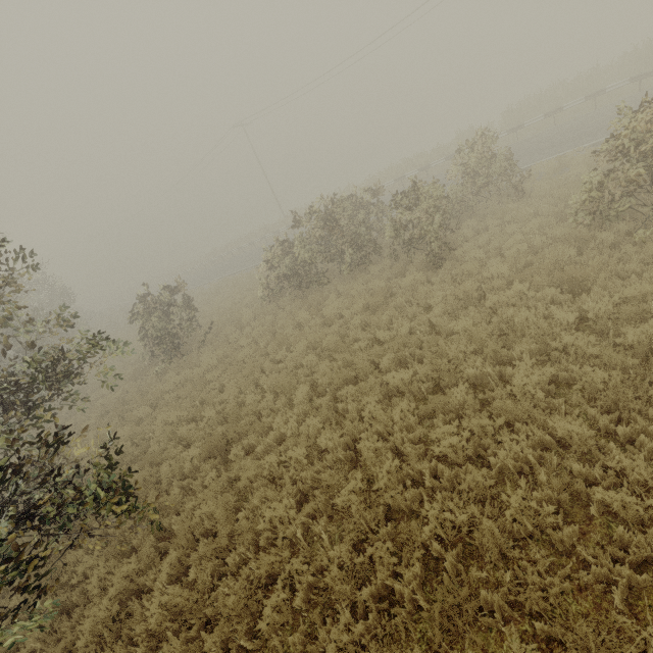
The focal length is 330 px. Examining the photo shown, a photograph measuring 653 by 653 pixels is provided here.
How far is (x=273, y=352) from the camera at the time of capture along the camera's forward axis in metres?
11.6

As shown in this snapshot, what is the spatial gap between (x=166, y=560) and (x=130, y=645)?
3.73ft

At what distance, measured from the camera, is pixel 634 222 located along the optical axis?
7.88 meters

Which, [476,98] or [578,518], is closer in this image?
[578,518]

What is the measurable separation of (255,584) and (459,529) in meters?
3.04

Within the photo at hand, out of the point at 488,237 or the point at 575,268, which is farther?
the point at 488,237

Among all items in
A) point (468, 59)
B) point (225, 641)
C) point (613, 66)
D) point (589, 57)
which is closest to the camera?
point (225, 641)

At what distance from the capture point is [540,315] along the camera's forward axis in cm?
678

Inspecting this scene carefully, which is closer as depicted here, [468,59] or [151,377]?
[151,377]

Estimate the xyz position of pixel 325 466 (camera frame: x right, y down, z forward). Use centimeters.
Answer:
(-1, 273, 635)

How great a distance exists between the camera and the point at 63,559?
22.1 feet

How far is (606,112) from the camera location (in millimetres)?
16703

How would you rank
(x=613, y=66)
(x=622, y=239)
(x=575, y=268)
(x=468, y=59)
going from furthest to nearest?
(x=468, y=59) → (x=613, y=66) → (x=622, y=239) → (x=575, y=268)

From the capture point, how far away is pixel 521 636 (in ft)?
11.3

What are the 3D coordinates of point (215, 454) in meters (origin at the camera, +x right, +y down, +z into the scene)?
(-2.70, 3.13, 7.97)

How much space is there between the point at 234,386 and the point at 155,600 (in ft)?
19.9

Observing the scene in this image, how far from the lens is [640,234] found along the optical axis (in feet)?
24.8

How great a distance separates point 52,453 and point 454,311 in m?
8.74

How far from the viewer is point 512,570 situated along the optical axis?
3.78 meters

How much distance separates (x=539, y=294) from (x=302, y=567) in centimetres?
715
